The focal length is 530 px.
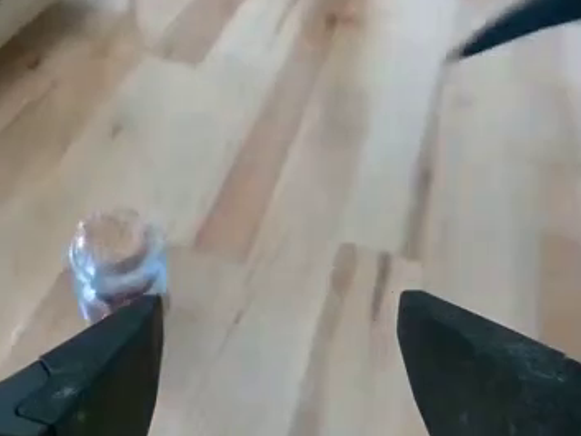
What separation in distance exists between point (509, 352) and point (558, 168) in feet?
1.040

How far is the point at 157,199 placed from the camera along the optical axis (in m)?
0.301

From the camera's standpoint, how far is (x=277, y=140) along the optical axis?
1.136ft

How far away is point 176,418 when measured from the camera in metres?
0.222

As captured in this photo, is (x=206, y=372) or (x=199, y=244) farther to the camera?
(x=199, y=244)

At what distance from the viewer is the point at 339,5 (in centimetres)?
47.4

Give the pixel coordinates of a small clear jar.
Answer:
(116, 260)

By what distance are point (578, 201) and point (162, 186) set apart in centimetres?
25.0

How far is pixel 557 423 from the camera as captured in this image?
65 mm

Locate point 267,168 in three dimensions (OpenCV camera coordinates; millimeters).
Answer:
(-15, -30, 329)

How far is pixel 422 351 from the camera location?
9.7cm

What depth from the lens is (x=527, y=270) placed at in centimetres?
30.1

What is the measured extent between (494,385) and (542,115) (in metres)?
0.365

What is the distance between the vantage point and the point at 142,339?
0.086 meters

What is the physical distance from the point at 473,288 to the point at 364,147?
0.375ft

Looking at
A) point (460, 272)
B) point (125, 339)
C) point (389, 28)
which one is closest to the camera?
point (125, 339)

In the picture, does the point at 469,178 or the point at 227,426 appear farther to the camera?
the point at 469,178

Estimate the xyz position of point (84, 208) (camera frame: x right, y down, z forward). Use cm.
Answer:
(-11.6, -0.6, 29.0)
